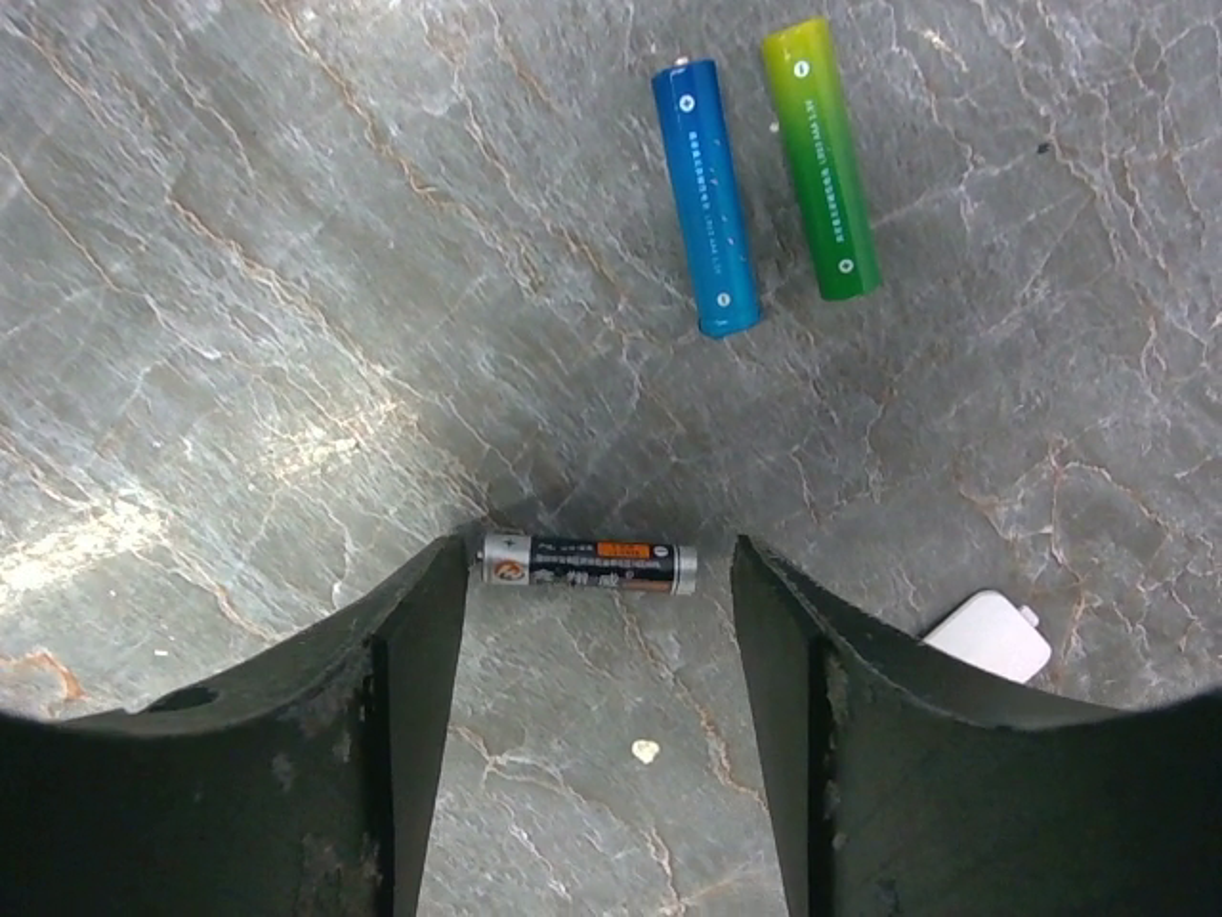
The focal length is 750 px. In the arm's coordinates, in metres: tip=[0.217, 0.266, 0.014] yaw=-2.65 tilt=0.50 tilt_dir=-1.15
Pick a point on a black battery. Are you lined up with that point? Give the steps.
Black battery: at (589, 564)
Going straight down, the gripper lands at: (596, 551)
Error right in the picture ≈ -0.002 m
Error up in the picture ≈ -0.001 m
Picture right, in the arm's axes = (cos(yaw), sin(yaw)) = (cos(-2.65), sin(-2.65)) = (-0.882, -0.472)
Picture up, in the arm's axes = (-sin(yaw), cos(yaw)) = (0.472, -0.882)
Move = error right × picture right + error up × picture up = -0.002 × (-0.882, -0.472) + (-0.001) × (0.472, -0.882) = (0.001, 0.002) m
Goal = tip + move = (0.217, 0.266) + (0.001, 0.002) = (0.218, 0.268) m
Distance to move = √(0.001² + 0.002²) = 0.002 m
Lined up (within 0.02 m)? 0.002 < 0.02, so yes
